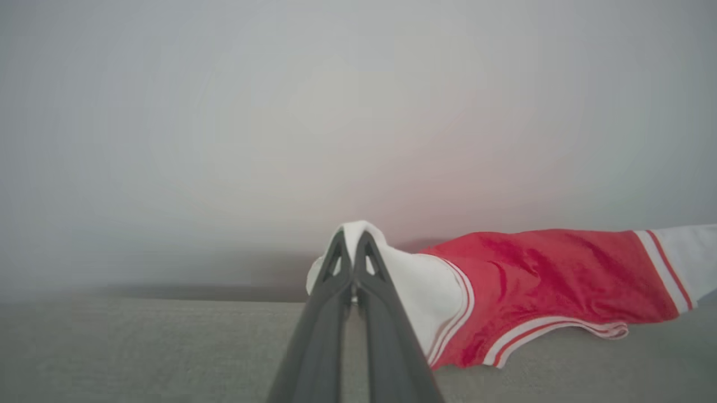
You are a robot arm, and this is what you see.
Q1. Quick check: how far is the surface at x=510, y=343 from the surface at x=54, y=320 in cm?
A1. around 36.1 cm

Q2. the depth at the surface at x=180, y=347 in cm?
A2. around 19.0 cm

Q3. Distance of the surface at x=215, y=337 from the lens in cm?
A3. around 20.4 cm

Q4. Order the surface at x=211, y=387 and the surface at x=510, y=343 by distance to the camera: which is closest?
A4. the surface at x=211, y=387

